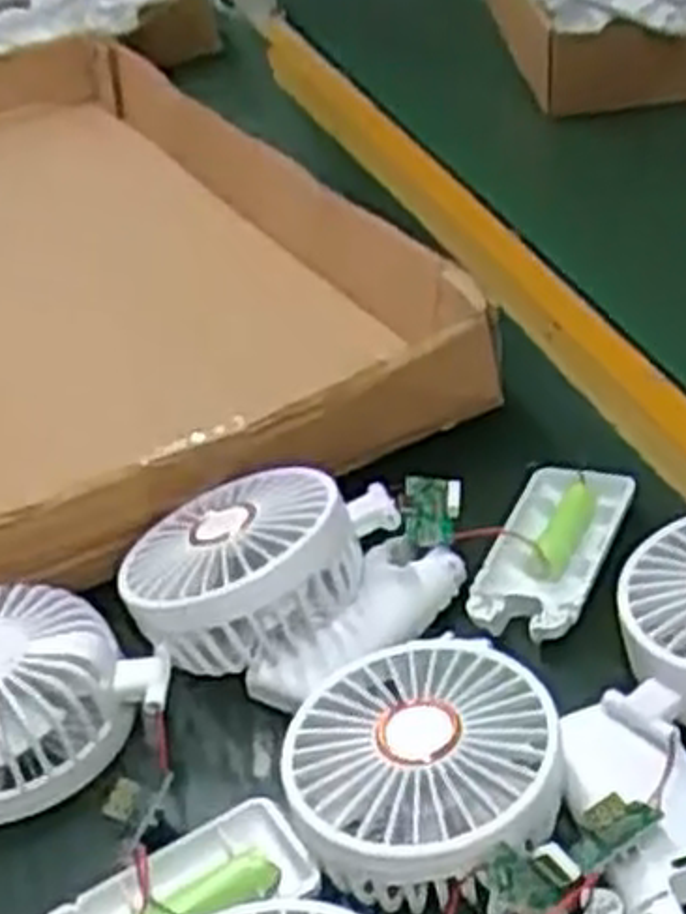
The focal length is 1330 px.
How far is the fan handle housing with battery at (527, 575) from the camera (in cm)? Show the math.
Edge pixels: (574, 468), (497, 636)
Actual size: about 7.4 cm
Size in the image = sqrt((574 - 497)^2 + (636 - 468)^2) = 185 px
Depth = focal length * actual size / size in the image = 1330 * 7.4 / 185 = 53.2 cm
